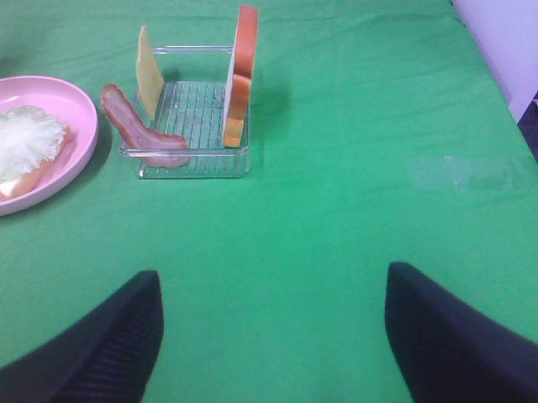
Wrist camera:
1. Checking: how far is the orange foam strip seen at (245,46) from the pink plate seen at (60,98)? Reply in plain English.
Straight-line distance, the orange foam strip seen at (245,46) to the pink plate seen at (60,98): 0.266 m.
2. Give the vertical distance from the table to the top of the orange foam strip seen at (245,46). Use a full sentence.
The top of the orange foam strip seen at (245,46) is 0.133 m above the table.
